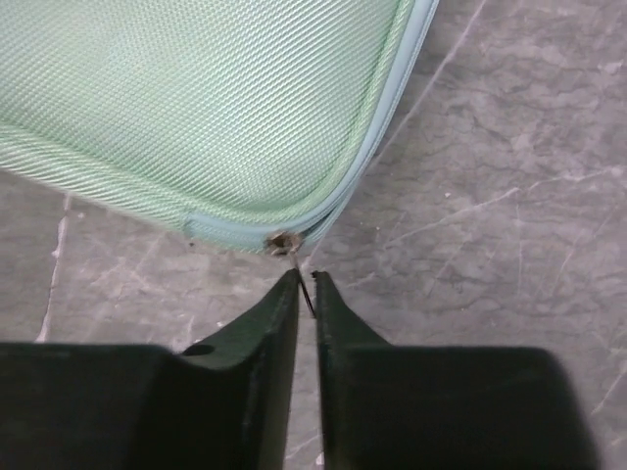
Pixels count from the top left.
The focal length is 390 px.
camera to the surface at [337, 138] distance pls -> That's 5.5 in.
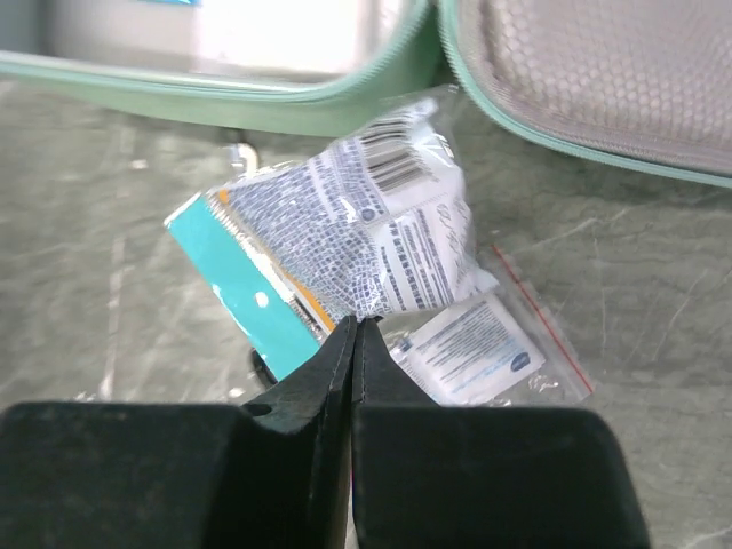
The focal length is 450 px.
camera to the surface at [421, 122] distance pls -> That's 4.8 in.
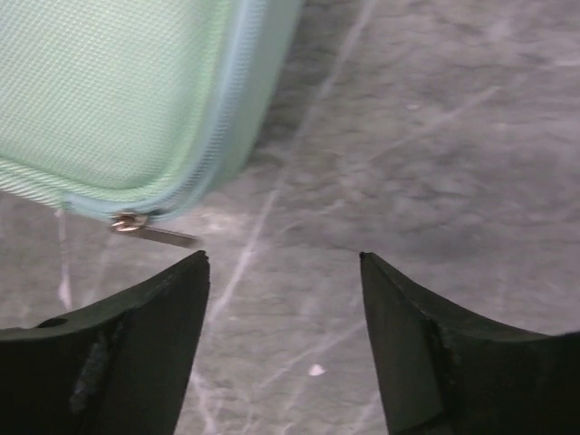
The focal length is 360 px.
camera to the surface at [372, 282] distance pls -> That's 4.9 in.
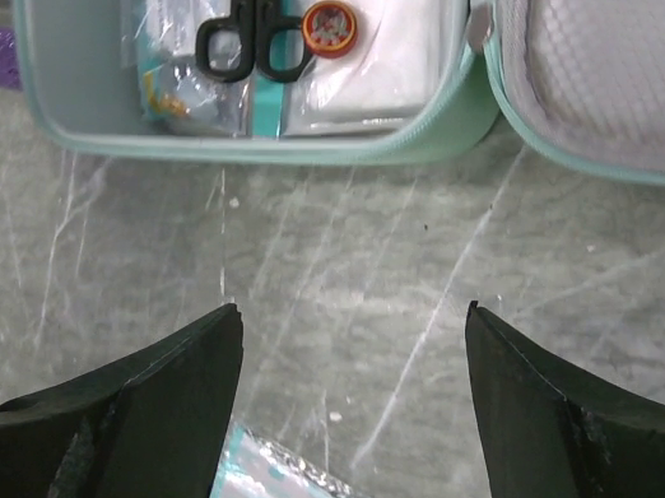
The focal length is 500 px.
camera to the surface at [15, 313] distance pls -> That's 17.3 in.
